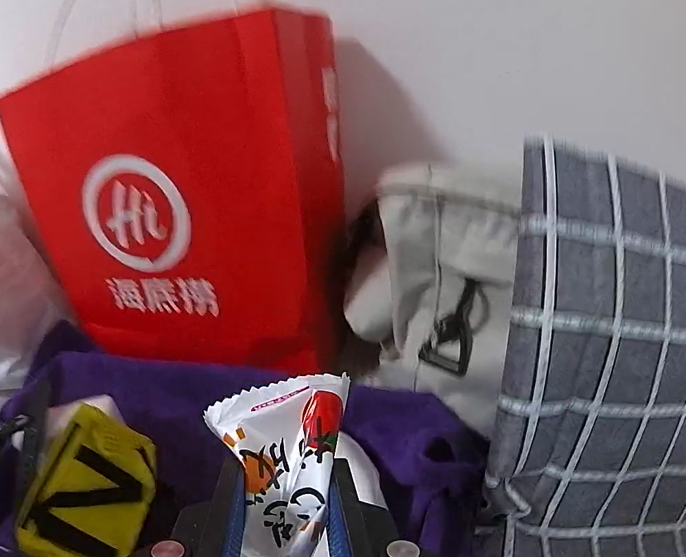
**Question:** What's the range from the camera to the white snack packet at column 284, row 473, in mm?
**Answer:** 107

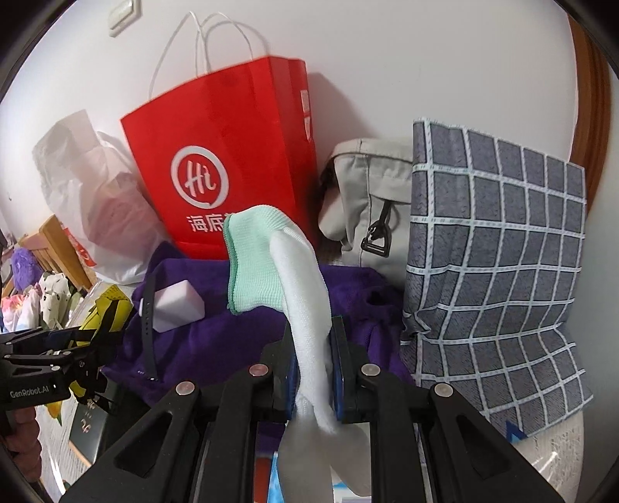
**Question:** What's the range from the camera to the purple towel at column 240, row 333, in mm?
**Answer:** 267

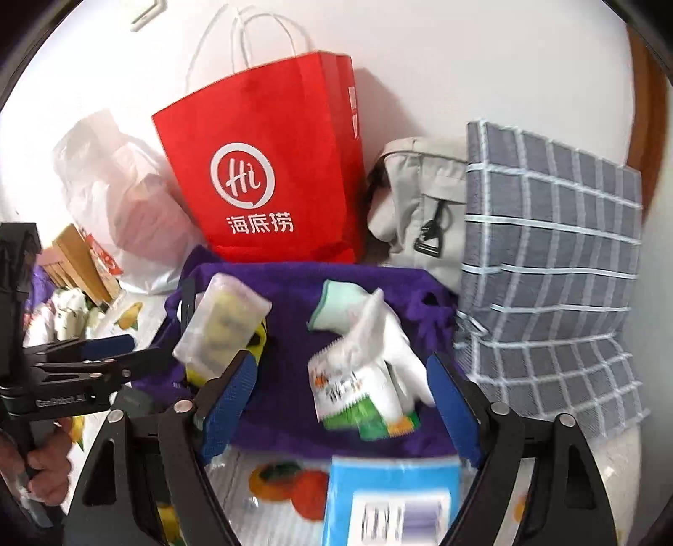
**Question:** What's the range from the camera to the snack packet at column 358, row 395, in mm?
**Answer:** 191

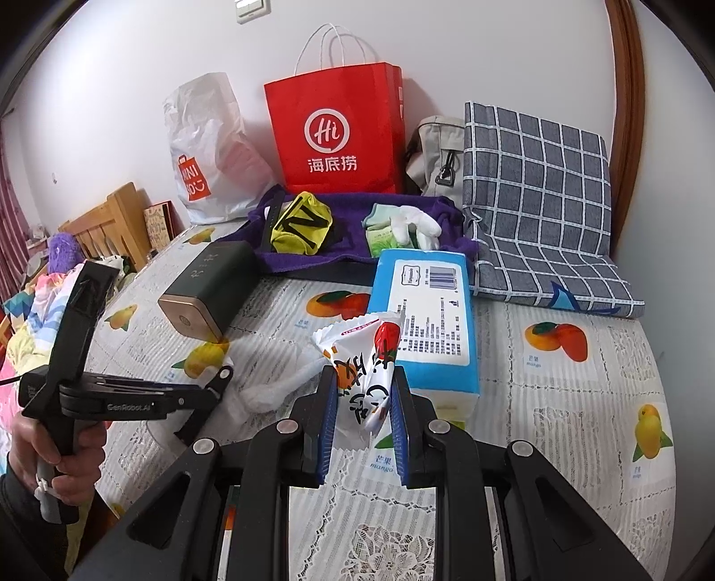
**Question:** What's the range from the camera to the purple cloth at column 353, row 233, in mm?
**Answer:** 422

